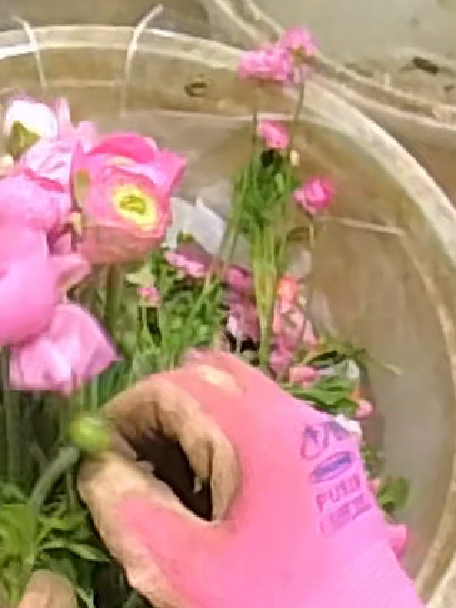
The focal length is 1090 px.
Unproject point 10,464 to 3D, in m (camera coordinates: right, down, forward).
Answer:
(-0.067, 0.049, 0.330)

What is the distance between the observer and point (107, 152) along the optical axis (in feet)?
1.032

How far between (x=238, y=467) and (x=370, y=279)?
0.856 meters

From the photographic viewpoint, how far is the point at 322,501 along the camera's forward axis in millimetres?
301

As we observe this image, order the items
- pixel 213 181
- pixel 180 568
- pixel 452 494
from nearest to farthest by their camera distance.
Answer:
pixel 180 568
pixel 452 494
pixel 213 181

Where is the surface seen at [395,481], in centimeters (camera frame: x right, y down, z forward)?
(16.6, 17.8, 109.3)

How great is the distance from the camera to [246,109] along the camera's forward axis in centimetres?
114.0

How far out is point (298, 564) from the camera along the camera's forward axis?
29.4cm

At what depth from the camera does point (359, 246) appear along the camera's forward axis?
1137 mm

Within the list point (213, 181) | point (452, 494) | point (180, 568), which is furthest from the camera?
point (213, 181)

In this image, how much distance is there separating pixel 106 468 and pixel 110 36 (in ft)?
2.918

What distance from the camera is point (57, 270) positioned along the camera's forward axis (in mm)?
272

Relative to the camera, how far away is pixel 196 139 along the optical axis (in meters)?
1.176

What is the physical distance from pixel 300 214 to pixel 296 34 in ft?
0.560

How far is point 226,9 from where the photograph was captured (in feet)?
3.844

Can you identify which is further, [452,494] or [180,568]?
[452,494]

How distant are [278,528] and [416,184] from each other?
31.65 inches

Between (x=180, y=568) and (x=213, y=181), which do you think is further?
(x=213, y=181)

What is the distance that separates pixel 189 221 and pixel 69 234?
0.937 m

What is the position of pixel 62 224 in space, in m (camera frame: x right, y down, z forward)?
(-0.044, -0.021, 0.295)

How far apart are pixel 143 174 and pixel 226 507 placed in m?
0.094

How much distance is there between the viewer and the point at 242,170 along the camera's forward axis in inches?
46.01
